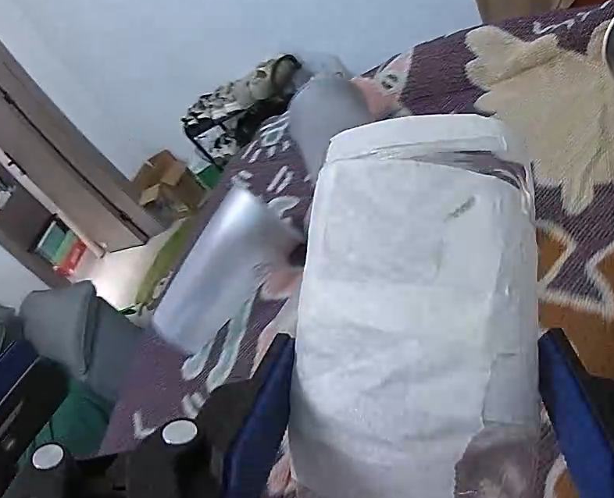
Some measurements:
Compute the depth of the surface at (554,295) in camera coordinates. In centimeters, please.
24.9 centimeters

Compute the depth of the surface at (247,333) in camera coordinates. In centimeters, please.
42.3 centimeters

Compute the depth of the surface at (354,197) in camera coordinates. In centimeters, please.
12.2 centimeters

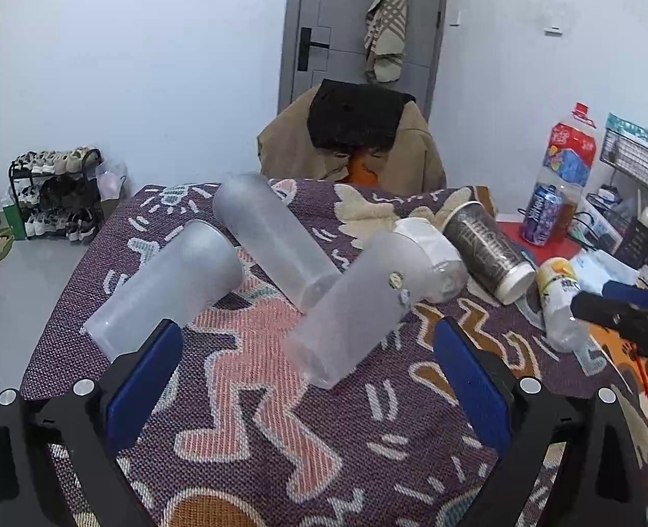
Compute the depth of the surface at (485,165) in camera coordinates. In centimeters, please.
129.1 centimeters

Compute the depth of the surface at (501,325) in camera coordinates. In centimeters, please.
34.0 centimeters

Compute the depth of the surface at (75,68) in camera coordinates. In centimeters, please.
104.8 centimeters

